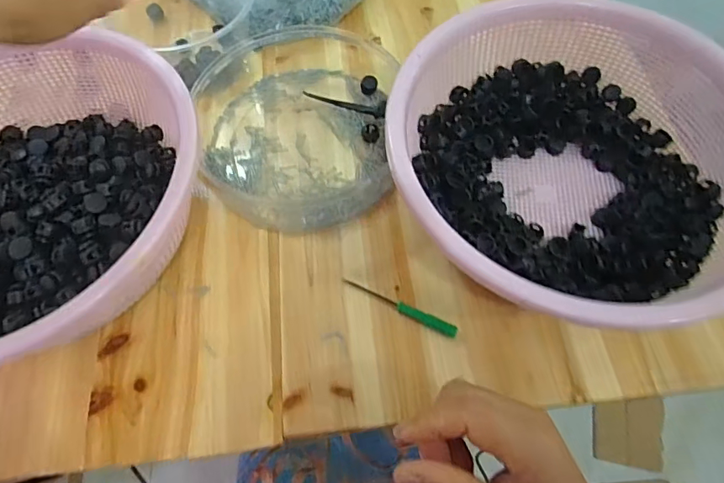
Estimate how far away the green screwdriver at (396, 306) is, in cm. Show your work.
Edge pixels: (343, 280), (457, 334)
Real size parallel to the image plane ≈ 10.0 cm
Size in the image = sqrt((457 - 343)^2 + (334 - 280)^2) = 126 px
Focal length ≈ 480 px
Depth = focal length * real size / size in the image = 480 * 10.0 / 126 = 38.1 cm
